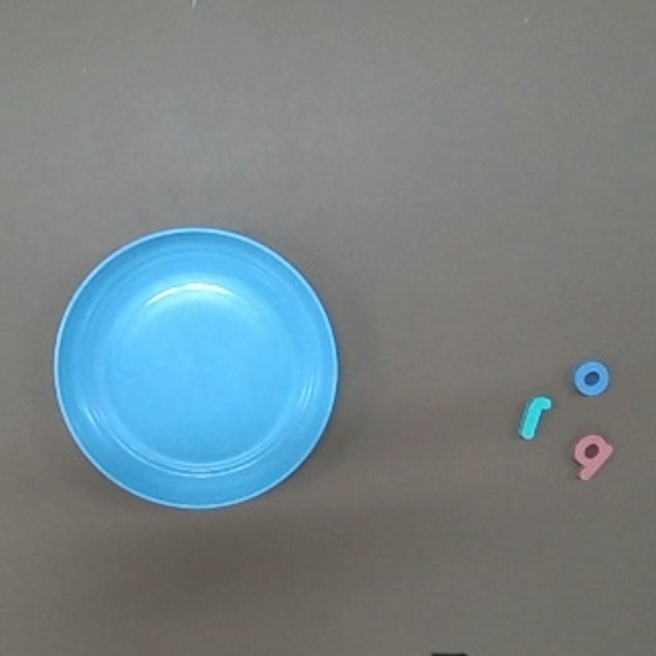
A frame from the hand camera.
The blue plate is approximately 19.6 cm in width.
